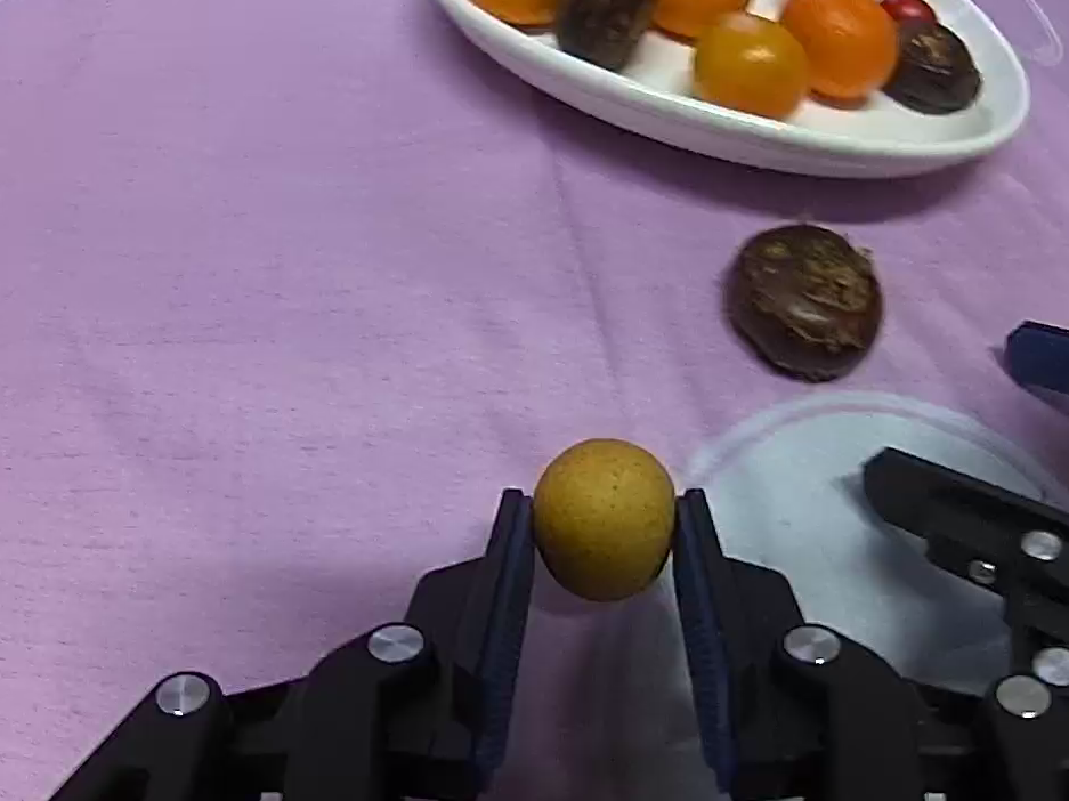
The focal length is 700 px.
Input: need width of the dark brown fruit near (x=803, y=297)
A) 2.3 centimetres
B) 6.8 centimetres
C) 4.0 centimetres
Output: C) 4.0 centimetres
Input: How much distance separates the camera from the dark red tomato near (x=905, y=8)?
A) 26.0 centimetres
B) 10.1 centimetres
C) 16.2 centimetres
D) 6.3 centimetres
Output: A) 26.0 centimetres
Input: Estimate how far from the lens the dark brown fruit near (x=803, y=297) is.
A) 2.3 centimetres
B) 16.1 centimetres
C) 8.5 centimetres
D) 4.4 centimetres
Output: B) 16.1 centimetres
